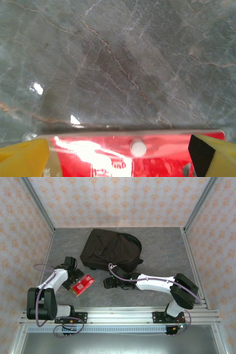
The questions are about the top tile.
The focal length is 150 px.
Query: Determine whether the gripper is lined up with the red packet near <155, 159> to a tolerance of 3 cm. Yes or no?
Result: no
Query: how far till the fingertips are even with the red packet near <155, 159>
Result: 16 mm
